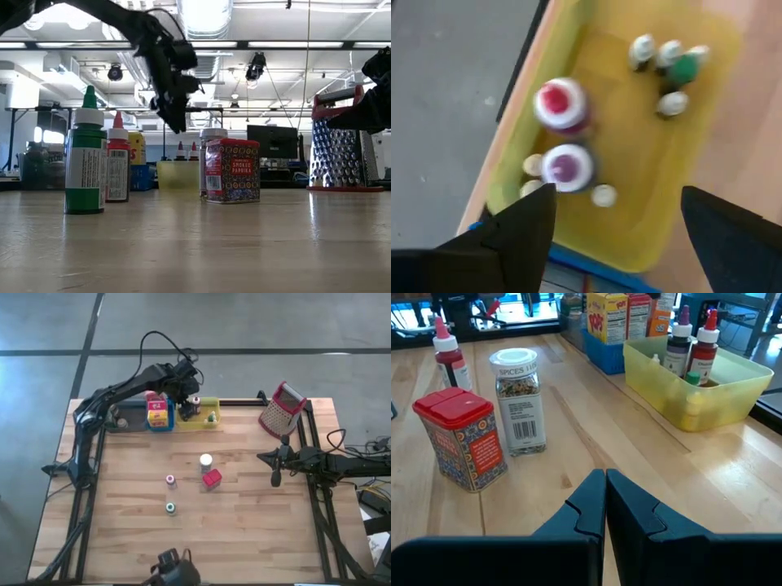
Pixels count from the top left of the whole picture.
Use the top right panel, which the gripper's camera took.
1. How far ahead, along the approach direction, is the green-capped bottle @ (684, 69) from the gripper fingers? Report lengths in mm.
Around 95 mm
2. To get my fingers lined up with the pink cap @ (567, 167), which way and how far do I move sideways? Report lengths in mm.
Left by 26 mm
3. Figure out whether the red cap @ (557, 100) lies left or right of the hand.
Left
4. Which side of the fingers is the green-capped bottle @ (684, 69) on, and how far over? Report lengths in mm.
Right by 51 mm
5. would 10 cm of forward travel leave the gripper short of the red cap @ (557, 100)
No
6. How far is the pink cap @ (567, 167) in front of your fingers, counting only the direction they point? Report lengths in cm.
Around 3.8 cm
